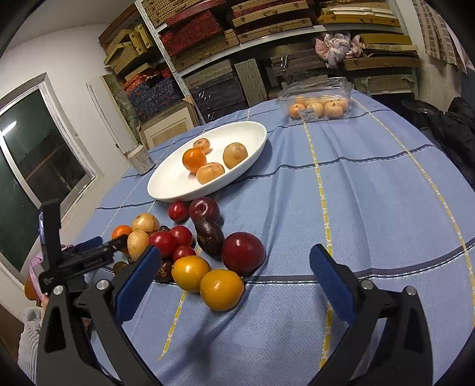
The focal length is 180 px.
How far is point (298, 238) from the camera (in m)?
0.175
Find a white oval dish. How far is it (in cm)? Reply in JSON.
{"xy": [177, 184], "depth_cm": 35.7}
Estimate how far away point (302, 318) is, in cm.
11.5
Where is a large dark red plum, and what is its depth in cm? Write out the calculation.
Pixel: (243, 252)
Opposite edges: (223, 241), (262, 264)
Apparent size = sqrt((262 - 223)**2 + (264 - 241)**2) = 45 px
True size ~ 4.1 cm
Distance from the camera = focal length * true size / apparent size = 180 * 4.1 / 45 = 16.4 cm
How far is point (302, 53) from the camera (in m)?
0.904
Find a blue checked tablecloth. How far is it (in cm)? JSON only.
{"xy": [371, 207], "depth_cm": 15.5}
